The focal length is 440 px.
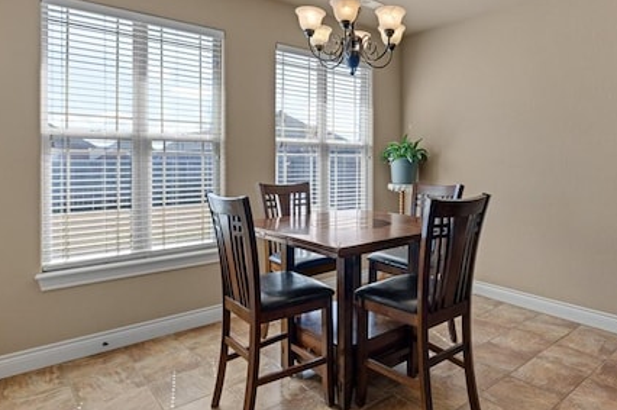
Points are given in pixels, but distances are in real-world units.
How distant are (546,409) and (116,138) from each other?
10.4 ft

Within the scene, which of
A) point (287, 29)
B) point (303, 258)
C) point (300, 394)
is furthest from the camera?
point (287, 29)

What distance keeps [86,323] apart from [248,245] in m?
1.71

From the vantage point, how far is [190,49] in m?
3.50

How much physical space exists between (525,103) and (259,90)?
2370 mm

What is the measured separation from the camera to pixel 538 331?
131 inches

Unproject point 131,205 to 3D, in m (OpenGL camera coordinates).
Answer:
(-1.26, 0.02, -3.37)

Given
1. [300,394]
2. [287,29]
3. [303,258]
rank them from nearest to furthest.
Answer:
[300,394], [303,258], [287,29]

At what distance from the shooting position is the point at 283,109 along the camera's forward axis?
13.2ft

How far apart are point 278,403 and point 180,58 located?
253cm

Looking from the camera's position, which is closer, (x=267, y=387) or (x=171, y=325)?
(x=267, y=387)

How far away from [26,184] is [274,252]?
161cm

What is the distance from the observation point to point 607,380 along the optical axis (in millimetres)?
2571

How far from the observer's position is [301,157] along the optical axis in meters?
4.23

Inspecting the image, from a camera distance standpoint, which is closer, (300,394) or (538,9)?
(300,394)

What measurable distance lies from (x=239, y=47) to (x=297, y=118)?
83 cm

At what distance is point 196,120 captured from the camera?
3.58m

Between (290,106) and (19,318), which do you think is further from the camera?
(290,106)

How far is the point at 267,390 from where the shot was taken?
2645 millimetres

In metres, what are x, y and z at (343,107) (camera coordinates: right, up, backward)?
(0.38, 1.02, -4.52)

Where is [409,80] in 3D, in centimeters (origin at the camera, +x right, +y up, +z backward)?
(115, 142, -478)

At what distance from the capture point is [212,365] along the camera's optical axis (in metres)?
3.00

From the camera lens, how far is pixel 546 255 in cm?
366
